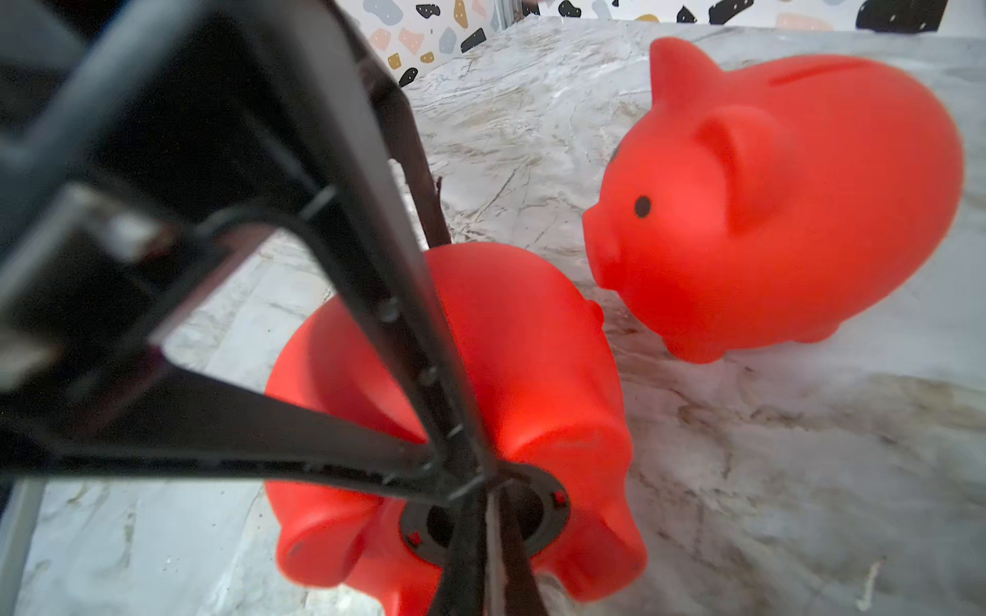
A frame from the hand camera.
Q1. How far left or right of the fingertips is the red piggy bank at (778, 199)?
a) 0.08 metres to the left
b) 0.08 metres to the right
A1. b

Q2. How far does the TCP still need to travel forward to reach the level of the red piggy bank at (778, 199)?
a) 0.01 metres
b) 0.04 metres
c) 0.02 metres
d) 0.08 metres
A2. b

Q3. What is the up/down distance the TCP must travel in the tool frame to align with the red piggy bank at (778, 199)?
a) 0.07 metres down
b) 0.07 metres up
A3. b

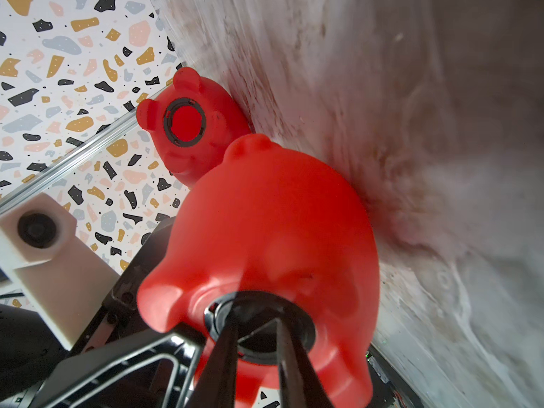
Q4. How far left or right of the fingertips is the red piggy bank at (193, 120)?
a) 0.07 metres to the right
b) 0.07 metres to the left
A4. b

Q5. How far does the TCP still need to travel forward to reach the level of the red piggy bank at (193, 120)?
a) 0.18 metres
b) 0.05 metres
c) 0.11 metres
d) 0.07 metres
A5. a

Q6. What is the up/down distance the TCP must travel in the tool frame to align with the red piggy bank at (193, 120)?
a) 0.04 metres up
b) 0.04 metres down
A6. a

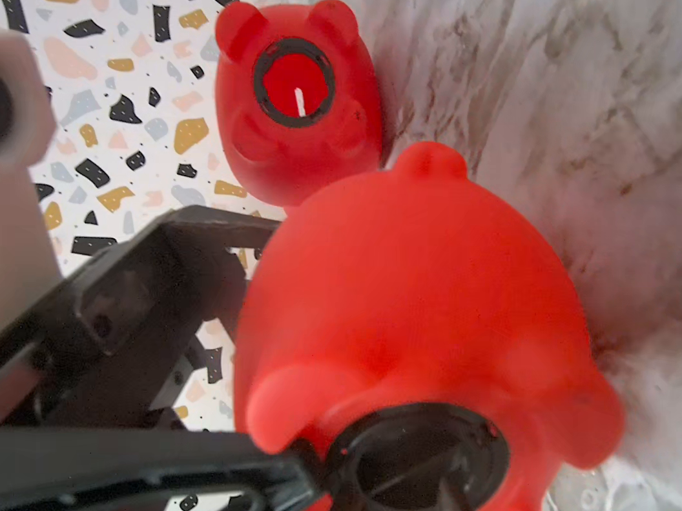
Q7. What is the up/down distance the TCP must travel in the tool frame to align with the red piggy bank at (414, 356)?
a) 0.03 metres down
b) 0.03 metres up
A7. b

